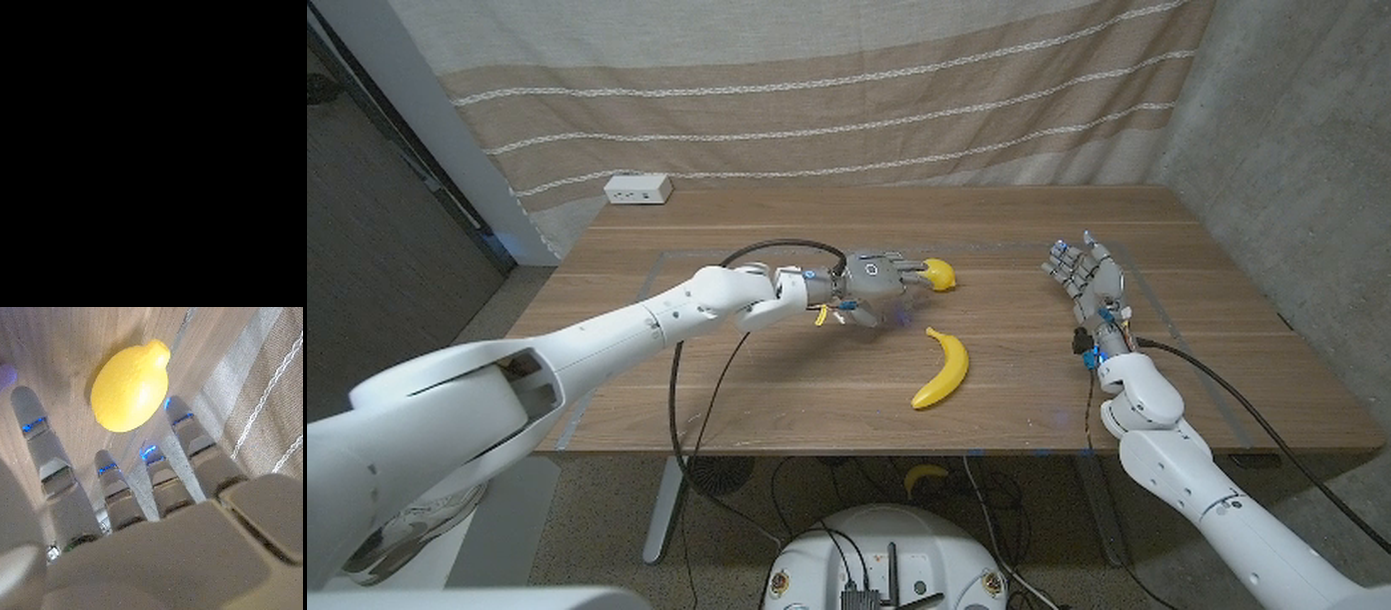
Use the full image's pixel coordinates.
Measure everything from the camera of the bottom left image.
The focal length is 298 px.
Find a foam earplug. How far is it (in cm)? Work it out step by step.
Location: (129, 387)
Opposite edges: (98, 424), (167, 346)
Size in the image = sqrt((167 - 98)**2 + (424 - 346)**2) = 104 px
Physical size ~ 8.0 cm
Distance from the camera = focal length * physical size / size in the image = 298 * 8.0 / 104 = 22.9 cm
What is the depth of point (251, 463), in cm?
74.6
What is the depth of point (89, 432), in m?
0.354
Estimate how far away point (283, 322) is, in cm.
49.5
